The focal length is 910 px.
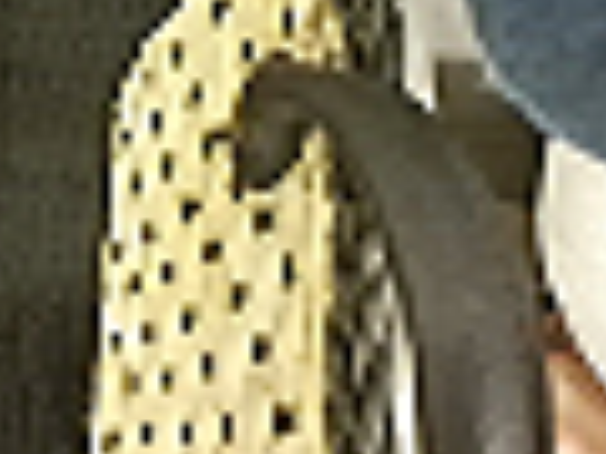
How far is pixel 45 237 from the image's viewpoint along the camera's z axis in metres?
0.553

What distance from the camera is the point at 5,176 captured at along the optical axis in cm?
54.1

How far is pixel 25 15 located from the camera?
21.61 inches

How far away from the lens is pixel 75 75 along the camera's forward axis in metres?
0.565

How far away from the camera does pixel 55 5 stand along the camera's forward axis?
0.559 meters

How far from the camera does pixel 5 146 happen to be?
541 mm

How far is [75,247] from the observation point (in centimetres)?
56.3

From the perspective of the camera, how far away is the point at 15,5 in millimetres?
546
